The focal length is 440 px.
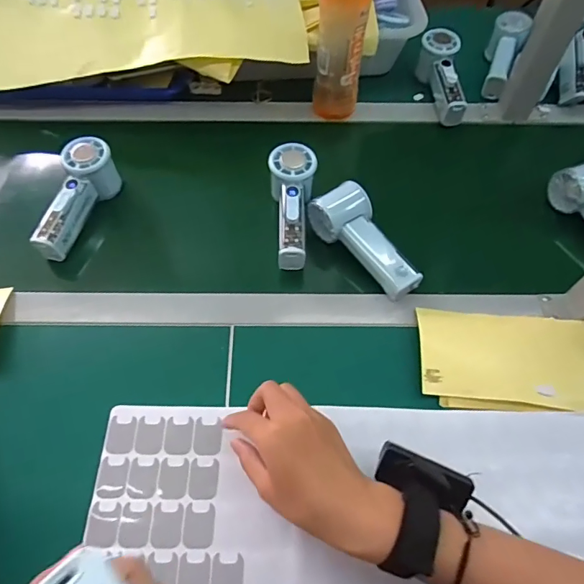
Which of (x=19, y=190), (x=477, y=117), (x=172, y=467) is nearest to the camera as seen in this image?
(x=172, y=467)

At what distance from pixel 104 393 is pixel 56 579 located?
14.91 inches

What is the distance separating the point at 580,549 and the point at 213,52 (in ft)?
2.219

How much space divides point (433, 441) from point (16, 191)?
1.897ft

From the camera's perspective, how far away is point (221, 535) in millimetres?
358

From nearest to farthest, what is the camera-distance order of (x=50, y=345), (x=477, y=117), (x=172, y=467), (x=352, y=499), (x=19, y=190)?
(x=352, y=499)
(x=172, y=467)
(x=50, y=345)
(x=19, y=190)
(x=477, y=117)

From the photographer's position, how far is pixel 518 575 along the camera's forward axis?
288mm

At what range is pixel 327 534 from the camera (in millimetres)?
297

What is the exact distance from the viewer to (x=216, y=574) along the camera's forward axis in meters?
0.343

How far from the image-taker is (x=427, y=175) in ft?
2.358

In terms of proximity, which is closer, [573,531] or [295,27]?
[573,531]

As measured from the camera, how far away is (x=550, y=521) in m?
0.396

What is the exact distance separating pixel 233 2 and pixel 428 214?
0.435 m

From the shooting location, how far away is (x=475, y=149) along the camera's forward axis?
26.83 inches

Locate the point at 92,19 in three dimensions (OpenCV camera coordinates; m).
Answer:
(-0.270, -0.368, 0.595)

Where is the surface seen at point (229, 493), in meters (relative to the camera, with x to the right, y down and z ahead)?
(-0.055, 0.176, 0.376)

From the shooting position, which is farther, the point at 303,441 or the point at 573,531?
the point at 573,531

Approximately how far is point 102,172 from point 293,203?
244 millimetres

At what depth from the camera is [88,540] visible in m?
0.355

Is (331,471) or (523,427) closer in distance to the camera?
(331,471)

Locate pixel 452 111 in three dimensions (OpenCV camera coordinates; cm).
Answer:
(22.6, -25.6, 63.2)

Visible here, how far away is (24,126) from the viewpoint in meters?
0.694

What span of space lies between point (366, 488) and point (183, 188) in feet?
1.966
